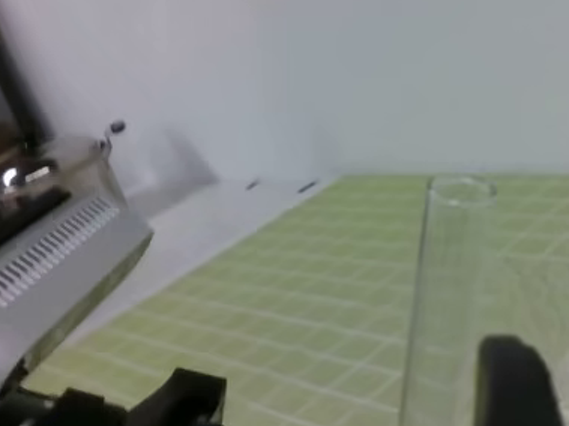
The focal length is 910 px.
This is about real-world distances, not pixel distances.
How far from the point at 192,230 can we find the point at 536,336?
2.345 feet

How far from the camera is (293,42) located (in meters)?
1.24

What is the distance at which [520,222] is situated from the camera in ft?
2.96

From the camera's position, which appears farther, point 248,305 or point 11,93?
point 11,93

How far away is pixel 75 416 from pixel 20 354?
0.103ft

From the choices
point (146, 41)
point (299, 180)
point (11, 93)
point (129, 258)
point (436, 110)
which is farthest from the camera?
point (11, 93)

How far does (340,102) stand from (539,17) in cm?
36.0

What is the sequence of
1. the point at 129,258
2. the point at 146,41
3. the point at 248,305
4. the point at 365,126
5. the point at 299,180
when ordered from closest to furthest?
the point at 129,258 < the point at 248,305 < the point at 365,126 < the point at 299,180 < the point at 146,41

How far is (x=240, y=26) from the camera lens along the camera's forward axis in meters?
1.31

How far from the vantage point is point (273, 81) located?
1316mm

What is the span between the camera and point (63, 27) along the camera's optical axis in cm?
171.2

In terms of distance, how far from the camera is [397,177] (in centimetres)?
118.7

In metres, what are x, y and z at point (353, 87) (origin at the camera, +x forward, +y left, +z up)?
(1.192, -0.091, 0.165)

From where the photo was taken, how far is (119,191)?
5.098 ft

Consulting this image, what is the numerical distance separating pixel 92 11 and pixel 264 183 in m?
0.46

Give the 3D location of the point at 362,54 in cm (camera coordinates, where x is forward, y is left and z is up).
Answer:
(114.9, -9.9, 20.0)

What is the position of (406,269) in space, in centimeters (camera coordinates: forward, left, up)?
(89.9, -12.1, -5.6)

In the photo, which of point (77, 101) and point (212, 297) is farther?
point (77, 101)

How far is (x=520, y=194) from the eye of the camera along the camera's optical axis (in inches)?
38.51

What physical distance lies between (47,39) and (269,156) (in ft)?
2.02

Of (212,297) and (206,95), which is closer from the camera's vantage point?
(212,297)

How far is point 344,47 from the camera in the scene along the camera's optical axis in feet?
3.83

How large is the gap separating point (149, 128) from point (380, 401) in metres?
1.06
